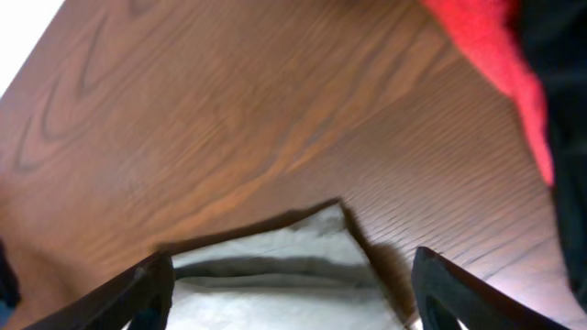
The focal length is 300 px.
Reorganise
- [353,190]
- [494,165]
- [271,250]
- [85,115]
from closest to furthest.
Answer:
[494,165]
[353,190]
[271,250]
[85,115]

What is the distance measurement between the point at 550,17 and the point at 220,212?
0.315 metres

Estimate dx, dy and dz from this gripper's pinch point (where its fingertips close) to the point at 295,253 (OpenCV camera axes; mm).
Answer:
(5, 56, 205)

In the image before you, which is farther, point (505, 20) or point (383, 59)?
point (383, 59)

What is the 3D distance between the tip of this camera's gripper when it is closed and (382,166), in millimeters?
186

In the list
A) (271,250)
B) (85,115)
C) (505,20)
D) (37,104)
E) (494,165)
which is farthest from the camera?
(37,104)

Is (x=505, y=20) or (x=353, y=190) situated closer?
(x=505, y=20)

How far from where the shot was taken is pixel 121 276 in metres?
0.074

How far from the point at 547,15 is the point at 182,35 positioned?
313mm

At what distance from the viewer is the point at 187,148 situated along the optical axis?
0.337 meters

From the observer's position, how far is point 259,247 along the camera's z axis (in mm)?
314

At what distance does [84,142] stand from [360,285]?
1.285 feet

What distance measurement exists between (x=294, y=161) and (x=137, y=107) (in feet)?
0.694

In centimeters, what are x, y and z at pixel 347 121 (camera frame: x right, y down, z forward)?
(5.0, -3.8, 26.6)

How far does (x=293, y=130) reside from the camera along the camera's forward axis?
0.287 meters

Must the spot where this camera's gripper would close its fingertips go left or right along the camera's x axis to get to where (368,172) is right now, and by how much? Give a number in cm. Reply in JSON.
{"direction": "right", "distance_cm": 6.9}

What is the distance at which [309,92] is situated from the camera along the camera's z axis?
27.6 cm

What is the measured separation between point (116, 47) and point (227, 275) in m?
0.302

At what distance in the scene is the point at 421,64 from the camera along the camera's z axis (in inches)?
9.40

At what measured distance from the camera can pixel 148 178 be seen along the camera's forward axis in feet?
1.195

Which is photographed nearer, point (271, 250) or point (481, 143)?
point (481, 143)

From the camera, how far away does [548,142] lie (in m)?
0.206

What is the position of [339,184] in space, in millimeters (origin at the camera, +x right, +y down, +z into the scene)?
(45, 19, 276)

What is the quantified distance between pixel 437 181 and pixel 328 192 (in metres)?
0.094

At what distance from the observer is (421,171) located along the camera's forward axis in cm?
24.8

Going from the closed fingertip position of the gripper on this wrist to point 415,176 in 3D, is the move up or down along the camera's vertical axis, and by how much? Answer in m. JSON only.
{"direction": "up", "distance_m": 0.024}

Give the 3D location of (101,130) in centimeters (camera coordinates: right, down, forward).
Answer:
(-24.6, -4.3, 38.4)
